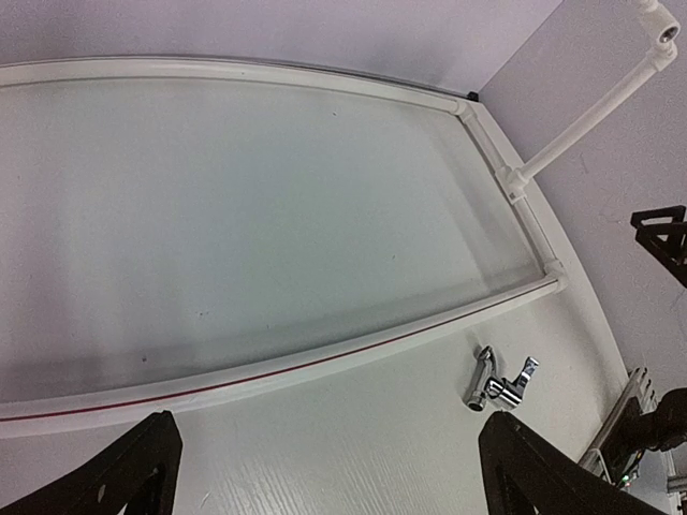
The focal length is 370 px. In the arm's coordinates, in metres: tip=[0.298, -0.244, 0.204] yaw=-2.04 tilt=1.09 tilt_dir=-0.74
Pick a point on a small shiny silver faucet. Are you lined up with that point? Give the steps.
Small shiny silver faucet: at (507, 394)
Spot straight below the gripper: (217, 446)
Gap right in the picture ≈ 0.302 m
Gap up in the picture ≈ 0.053 m
Picture right, in the arm's axes = (cos(yaw), sin(yaw)) = (cos(-2.04), sin(-2.04)) = (-0.452, -0.892)
Picture up, in the arm's axes = (-sin(yaw), cos(yaw)) = (0.892, -0.452)
Move = gap right × picture right + gap up × picture up = 0.302 × (-0.452, -0.892) + 0.053 × (0.892, -0.452) = (-0.089, -0.293) m
New position = tip + move = (0.298, -0.244) + (-0.089, -0.293) = (0.209, -0.537) m
Distance to move = √((-0.089)² + (-0.293)²) = 0.306 m
Lined up (within 0.02 m)? 0.306 ≥ 0.02, so no
